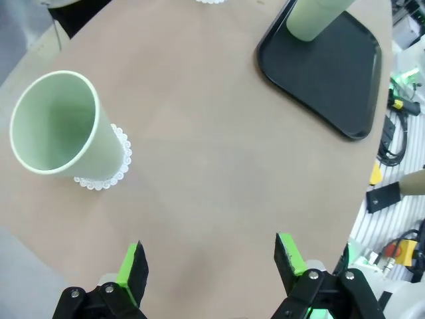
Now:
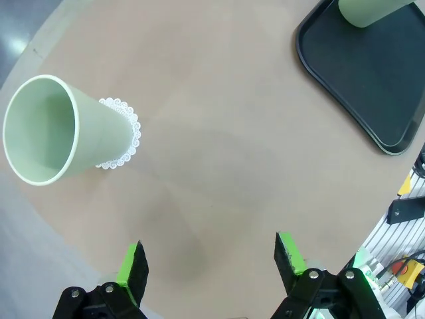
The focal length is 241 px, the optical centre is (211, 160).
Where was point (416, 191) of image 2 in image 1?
[387, 178]
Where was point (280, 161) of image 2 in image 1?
[263, 160]
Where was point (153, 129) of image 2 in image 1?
[143, 145]
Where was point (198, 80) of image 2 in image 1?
[180, 99]
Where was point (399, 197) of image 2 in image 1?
[373, 187]
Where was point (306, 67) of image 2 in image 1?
[269, 77]
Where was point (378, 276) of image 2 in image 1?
[375, 263]
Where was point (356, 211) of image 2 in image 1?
[339, 195]
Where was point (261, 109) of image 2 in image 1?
[237, 118]
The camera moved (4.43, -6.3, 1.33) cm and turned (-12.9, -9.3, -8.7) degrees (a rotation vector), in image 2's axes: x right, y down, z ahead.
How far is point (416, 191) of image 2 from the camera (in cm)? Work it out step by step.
Match in image 1: (387, 178)
Lens distortion: too large to triangulate
Depth ≈ 47.2 cm
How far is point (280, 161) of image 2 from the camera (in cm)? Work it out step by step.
Match in image 1: (263, 160)
Lens distortion: small
Without the rotation = (263, 160) rotated by (12.9, 9.3, 8.7) degrees = (311, 115)
Parallax in y = 115 - 161 = -46 px
Pixels from centre = 115 - 160 = -45 px
Depth = (focal length × move down - pixels from centre × move ahead) / parallax = (241 × (-6.3) - (-45) × 1.33) / (-46) = (-1518.3 - (-59.85)) / (-46) = -1458.45 / (-46) = 31.7 cm
